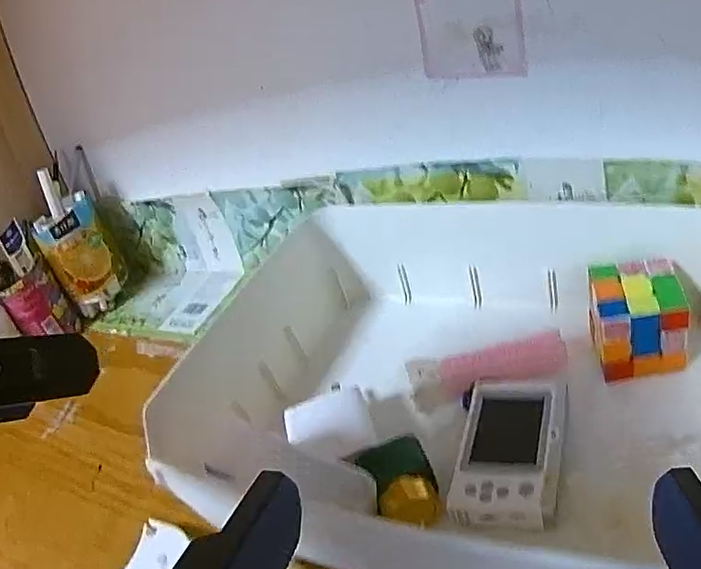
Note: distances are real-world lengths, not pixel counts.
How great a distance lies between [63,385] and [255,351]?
239 mm

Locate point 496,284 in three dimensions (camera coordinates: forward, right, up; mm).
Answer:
(402, 107, 0)

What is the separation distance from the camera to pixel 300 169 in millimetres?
473

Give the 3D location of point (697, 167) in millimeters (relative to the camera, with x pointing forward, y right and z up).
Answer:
(308, 219, 81)

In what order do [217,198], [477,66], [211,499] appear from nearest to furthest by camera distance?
[211,499] < [477,66] < [217,198]

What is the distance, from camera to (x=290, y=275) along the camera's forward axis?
0.421m

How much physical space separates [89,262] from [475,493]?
1.674 ft

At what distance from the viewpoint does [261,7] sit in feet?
1.307

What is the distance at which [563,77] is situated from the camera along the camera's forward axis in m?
0.327

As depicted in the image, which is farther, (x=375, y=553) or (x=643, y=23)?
(x=643, y=23)

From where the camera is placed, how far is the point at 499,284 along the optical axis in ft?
1.316

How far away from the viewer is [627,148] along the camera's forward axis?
0.331m

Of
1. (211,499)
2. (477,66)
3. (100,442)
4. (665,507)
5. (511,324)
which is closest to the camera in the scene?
(665,507)

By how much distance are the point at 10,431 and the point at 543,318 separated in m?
0.540

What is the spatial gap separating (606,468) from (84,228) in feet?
1.853

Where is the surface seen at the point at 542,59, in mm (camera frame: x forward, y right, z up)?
(327, 116, 147)

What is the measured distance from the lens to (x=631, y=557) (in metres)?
0.226

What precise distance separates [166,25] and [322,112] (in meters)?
0.176

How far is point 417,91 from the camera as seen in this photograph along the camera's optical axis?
384mm

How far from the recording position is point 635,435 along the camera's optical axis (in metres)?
0.281

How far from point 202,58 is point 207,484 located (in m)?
0.356

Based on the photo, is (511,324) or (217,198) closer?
(511,324)
